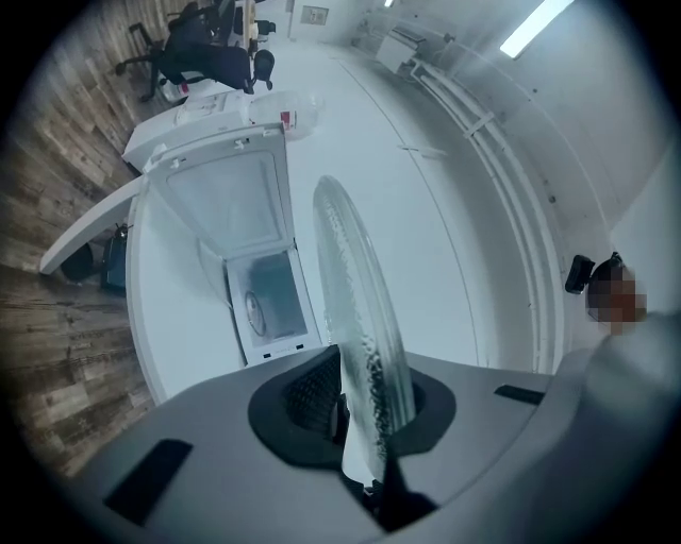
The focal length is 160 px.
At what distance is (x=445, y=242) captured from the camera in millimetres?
1106

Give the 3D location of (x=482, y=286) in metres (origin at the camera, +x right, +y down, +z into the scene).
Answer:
(1.233, 0.150, 1.143)

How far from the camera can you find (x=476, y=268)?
1.16 metres

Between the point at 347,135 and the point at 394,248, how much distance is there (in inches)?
40.47

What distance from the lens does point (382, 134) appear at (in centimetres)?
122.0

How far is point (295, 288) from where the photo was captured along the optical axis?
0.50 m

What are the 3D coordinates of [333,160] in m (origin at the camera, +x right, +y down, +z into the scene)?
(-0.058, -0.768, 1.010)

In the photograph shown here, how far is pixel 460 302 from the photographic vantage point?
1033mm

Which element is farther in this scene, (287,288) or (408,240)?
(408,240)

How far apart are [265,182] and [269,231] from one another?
0.542 ft

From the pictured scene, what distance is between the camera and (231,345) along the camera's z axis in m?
0.39

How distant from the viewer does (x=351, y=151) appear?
107.3 centimetres

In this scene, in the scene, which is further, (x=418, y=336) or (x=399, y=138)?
(x=399, y=138)

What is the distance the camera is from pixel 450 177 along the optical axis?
132.7cm

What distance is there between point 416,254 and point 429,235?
215 millimetres

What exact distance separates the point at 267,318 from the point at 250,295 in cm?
9.0

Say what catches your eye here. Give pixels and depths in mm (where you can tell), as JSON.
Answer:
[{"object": "microwave", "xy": [266, 303], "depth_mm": 473}, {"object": "plate", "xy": [356, 309]}]

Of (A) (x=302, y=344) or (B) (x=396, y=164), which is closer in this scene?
(A) (x=302, y=344)
